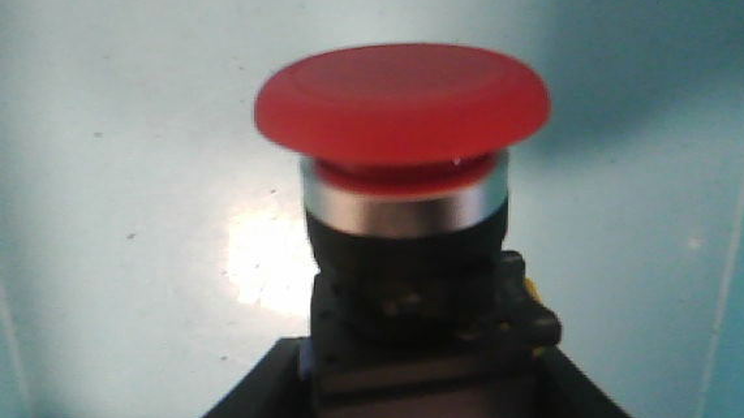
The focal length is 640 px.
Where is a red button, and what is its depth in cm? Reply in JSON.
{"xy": [386, 103], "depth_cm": 7.4}
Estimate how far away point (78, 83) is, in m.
0.18
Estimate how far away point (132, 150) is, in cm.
18.2
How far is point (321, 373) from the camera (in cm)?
9.5
